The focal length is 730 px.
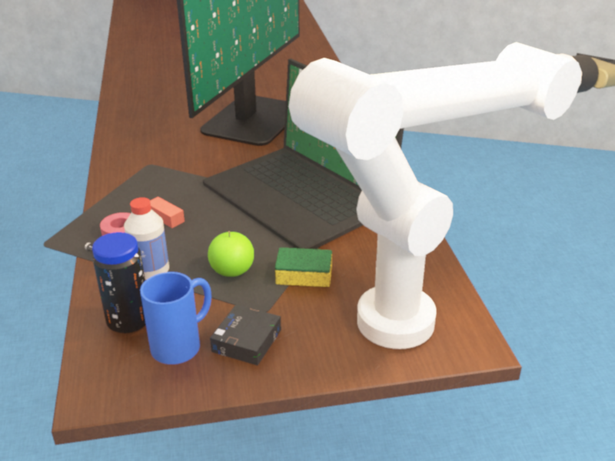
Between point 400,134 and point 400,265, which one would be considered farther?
point 400,134

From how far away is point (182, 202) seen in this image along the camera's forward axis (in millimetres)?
1360

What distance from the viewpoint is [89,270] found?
118.9 cm

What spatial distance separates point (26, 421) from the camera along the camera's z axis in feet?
6.628

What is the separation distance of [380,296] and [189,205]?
479mm

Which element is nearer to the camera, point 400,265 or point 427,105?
point 427,105

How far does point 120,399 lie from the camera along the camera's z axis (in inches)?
37.64

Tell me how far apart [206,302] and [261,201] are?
1.101 ft

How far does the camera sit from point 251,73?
1.606m

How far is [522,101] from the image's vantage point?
0.998 m

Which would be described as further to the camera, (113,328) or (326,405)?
(113,328)

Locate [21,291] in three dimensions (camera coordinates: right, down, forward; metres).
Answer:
(-0.977, 0.209, 2.498)

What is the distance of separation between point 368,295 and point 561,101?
1.283 ft

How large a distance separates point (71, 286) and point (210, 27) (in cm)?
142.2

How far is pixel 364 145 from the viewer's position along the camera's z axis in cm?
77.8

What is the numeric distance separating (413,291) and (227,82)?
2.284 ft

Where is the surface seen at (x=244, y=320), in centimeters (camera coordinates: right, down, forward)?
(-9.1, 12.8, 104.3)

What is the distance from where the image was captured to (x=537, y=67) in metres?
1.008

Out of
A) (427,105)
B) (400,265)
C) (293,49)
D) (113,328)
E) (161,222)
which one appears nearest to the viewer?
(427,105)

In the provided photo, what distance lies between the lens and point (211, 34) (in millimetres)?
1394

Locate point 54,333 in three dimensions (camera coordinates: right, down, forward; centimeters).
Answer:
(-80.5, 32.8, 231.9)

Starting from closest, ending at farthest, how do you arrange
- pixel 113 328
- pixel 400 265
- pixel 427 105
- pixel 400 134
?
pixel 427 105 → pixel 400 265 → pixel 113 328 → pixel 400 134

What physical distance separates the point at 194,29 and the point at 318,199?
384 mm
